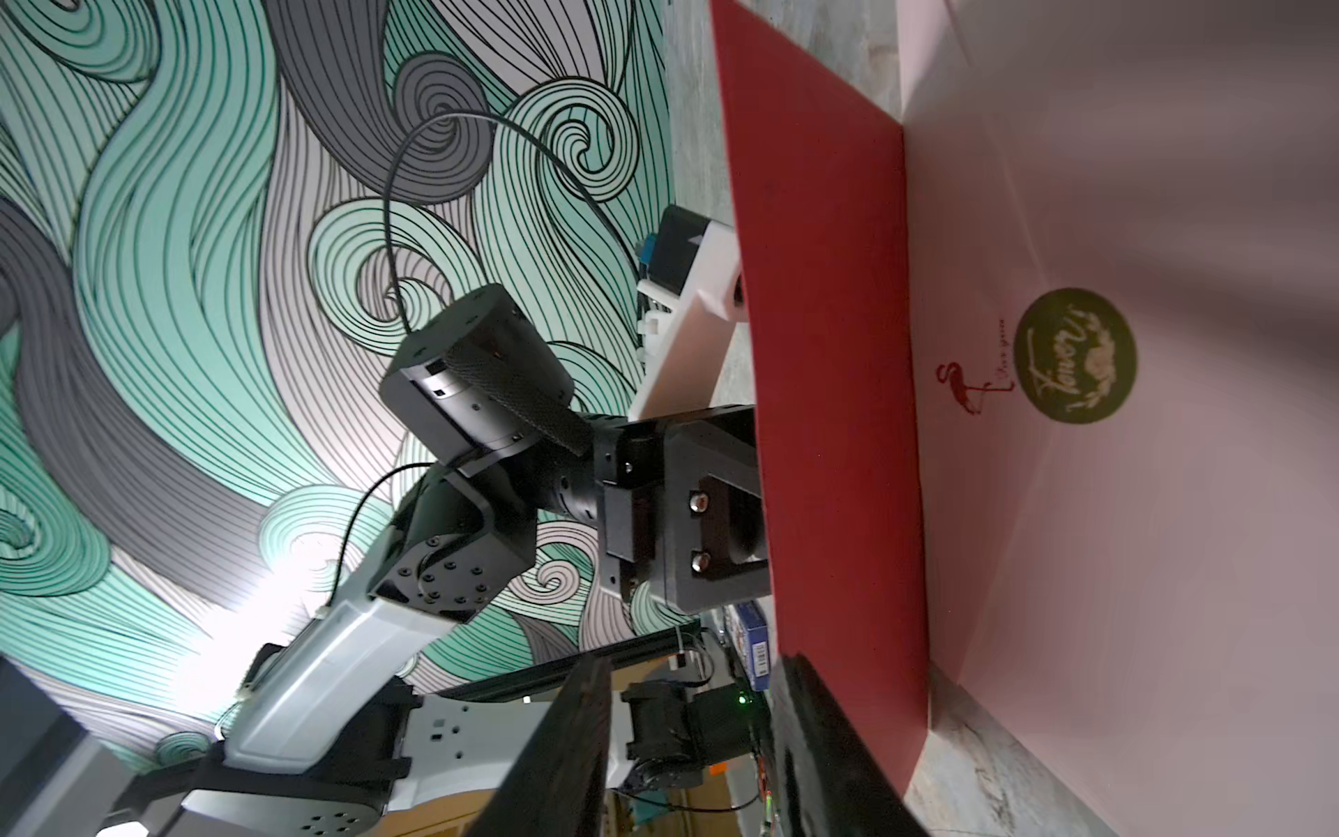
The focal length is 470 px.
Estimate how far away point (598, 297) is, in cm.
58.5
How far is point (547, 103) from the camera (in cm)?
49.3
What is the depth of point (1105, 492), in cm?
10.4
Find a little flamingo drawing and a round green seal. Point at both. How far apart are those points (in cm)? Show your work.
Little flamingo drawing: pixel (950, 373), depth ≈ 14.7 cm
Round green seal: pixel (1071, 338), depth ≈ 10.6 cm
Difference across the image ≈ 0.6 cm
Depth difference = 14.7 - 10.6 = 4.1 cm
Straight-line distance = sqrt(difference across the image^2 + depth difference^2) = sqrt(0.6^2 + 4.1^2) = 4.1 cm
